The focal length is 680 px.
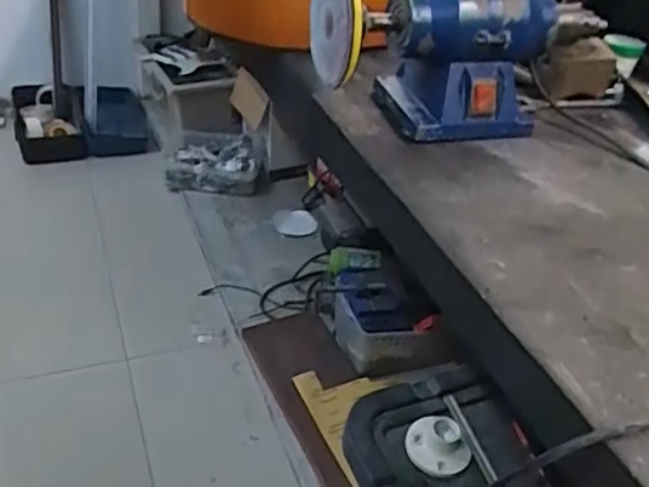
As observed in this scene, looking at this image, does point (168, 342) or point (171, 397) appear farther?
point (168, 342)

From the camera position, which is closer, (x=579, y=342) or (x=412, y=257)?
(x=579, y=342)

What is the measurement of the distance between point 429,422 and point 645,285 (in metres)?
0.409

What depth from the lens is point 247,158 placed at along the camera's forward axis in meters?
2.006

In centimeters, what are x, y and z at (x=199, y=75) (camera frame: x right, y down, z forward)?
(-40.6, -54.3, 219.9)

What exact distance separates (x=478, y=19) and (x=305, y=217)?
4.035 feet

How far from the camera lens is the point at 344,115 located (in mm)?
761

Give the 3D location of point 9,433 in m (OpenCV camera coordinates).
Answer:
(-0.594, 0.357, 1.280)

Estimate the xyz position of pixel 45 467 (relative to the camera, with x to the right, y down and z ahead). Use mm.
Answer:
(-526, 421, 1280)

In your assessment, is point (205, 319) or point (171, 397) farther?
point (205, 319)

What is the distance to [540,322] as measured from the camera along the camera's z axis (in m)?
0.486

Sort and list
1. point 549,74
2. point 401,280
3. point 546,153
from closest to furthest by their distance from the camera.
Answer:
point 546,153 < point 549,74 < point 401,280

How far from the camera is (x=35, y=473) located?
1.271m

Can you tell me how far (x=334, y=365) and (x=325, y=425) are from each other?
0.152 meters

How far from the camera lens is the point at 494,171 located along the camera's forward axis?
2.167 ft

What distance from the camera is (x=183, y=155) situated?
77.89 inches

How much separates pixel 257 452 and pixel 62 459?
1.228ft

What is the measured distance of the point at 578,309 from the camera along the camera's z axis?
49.6 cm

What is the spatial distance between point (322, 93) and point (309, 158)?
1.230 meters

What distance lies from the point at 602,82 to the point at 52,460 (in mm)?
1144

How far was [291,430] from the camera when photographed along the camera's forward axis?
1289 millimetres

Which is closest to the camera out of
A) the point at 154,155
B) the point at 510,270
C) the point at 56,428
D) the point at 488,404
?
the point at 510,270

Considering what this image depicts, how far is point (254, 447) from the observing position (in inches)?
49.96
